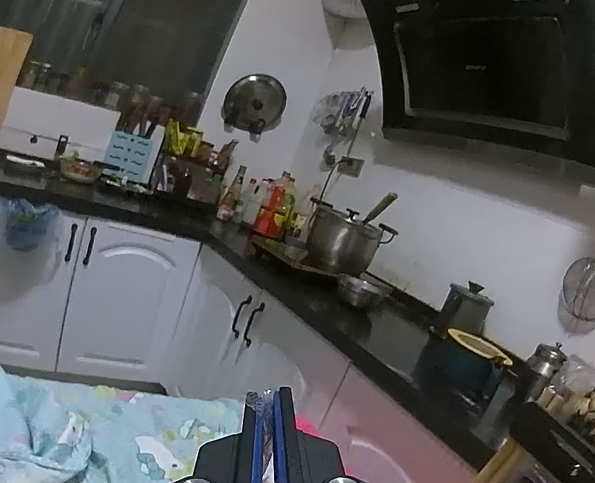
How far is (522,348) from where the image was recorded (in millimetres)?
1030

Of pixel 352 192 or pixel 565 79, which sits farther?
pixel 352 192

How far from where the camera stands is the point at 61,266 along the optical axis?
1208 millimetres

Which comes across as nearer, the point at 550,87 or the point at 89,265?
the point at 550,87

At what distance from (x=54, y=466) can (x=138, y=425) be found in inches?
7.19

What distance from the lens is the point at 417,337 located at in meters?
0.982

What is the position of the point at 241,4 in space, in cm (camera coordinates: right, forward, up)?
(-24.4, 186.3, 118.6)

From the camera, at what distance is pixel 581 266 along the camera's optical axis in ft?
3.011

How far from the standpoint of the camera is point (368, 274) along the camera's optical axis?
154.3 cm

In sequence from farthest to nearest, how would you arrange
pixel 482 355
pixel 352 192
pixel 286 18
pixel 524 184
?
pixel 286 18 > pixel 352 192 > pixel 524 184 > pixel 482 355

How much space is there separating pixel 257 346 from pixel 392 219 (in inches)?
29.96

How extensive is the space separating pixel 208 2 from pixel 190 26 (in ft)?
0.548

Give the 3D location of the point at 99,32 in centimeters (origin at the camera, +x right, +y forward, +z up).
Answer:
(-86.6, 163.8, 99.8)

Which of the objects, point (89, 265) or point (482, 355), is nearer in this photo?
point (482, 355)

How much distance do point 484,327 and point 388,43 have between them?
1020 millimetres

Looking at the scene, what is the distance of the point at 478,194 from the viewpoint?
4.199 ft

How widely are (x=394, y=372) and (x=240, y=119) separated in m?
1.572

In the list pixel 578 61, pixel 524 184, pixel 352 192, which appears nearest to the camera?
pixel 578 61

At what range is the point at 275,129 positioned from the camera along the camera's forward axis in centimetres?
206.4

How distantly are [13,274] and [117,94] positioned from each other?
95.1cm

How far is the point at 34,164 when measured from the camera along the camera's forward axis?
142.1 cm

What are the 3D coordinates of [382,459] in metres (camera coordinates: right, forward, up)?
(0.156, 0.660, -0.371)

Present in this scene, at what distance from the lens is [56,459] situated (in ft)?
1.158
